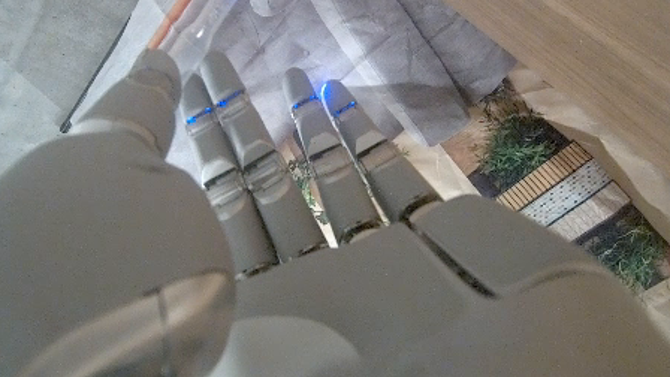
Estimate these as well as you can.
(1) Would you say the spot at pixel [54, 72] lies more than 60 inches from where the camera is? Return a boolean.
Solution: False
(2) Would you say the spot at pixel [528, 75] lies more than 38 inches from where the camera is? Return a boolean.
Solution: False
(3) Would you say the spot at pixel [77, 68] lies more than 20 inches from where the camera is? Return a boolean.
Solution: True
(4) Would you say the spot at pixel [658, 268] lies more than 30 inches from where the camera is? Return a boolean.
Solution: False
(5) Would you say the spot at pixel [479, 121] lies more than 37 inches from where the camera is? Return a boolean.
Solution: False
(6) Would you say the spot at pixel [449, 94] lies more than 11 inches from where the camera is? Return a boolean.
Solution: True
